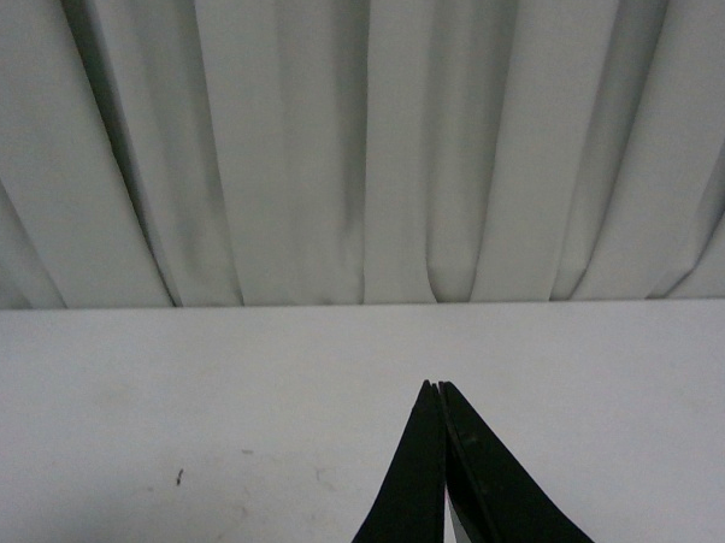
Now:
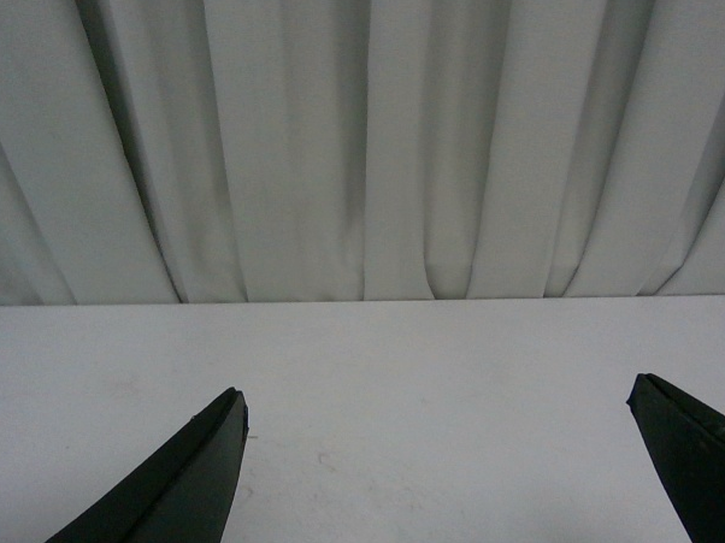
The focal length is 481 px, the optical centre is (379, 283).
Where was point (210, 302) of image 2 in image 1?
[204, 306]
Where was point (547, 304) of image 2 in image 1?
[553, 307]
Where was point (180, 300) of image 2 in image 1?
[173, 304]
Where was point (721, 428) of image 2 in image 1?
on the gripper
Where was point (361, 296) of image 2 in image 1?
[361, 300]
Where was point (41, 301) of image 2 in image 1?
[30, 305]
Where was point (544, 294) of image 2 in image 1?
[551, 297]
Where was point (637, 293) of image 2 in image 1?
[647, 296]
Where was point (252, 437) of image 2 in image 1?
[246, 452]
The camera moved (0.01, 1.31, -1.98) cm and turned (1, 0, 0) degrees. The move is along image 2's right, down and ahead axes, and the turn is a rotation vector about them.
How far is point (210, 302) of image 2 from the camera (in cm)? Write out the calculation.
In image 1: (204, 306)
Lens distortion: small
Corrected for the turn = (204, 306) rotated by (-1, 0, 0) degrees = (204, 314)
Shift in y = 314 − 302 = 12 px
Pixels from centre = 314 − 283 = 31 px
Depth = (focal length × move down − pixels from centre × move ahead) ÷ shift = (481 × 1.31 − 31 × (-1.98)) ÷ 12 = (630.11 − (-61.38)) ÷ 12 = 691.49 ÷ 12 = 57.6 cm
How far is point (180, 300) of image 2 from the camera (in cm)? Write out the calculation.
In image 1: (173, 304)
Lens distortion: small
Corrected for the turn = (173, 304) rotated by (-1, 0, 0) degrees = (173, 312)
Shift in y = 312 − 300 = 12 px
Pixels from centre = 312 − 283 = 29 px
Depth = (focal length × move down − pixels from centre × move ahead) ÷ shift = (481 × 1.31 − 29 × (-1.98)) ÷ 12 = (630.11 − (-57.42)) ÷ 12 = 687.53 ÷ 12 = 57.3 cm
